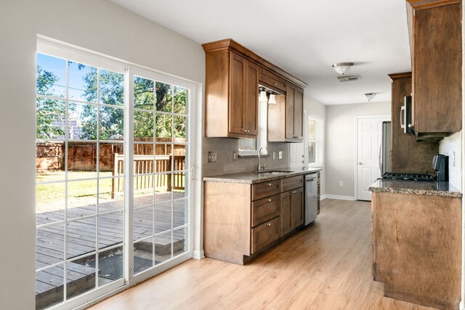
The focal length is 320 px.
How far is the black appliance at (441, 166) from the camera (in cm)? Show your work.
Edge pixels: (440, 154), (440, 181)
True size ≈ 28.4 cm
Size in the image = 181 - 154 = 27 px
Depth = focal length × true size / size in the image = 320 × 28.4 / 27 = 336.6 cm
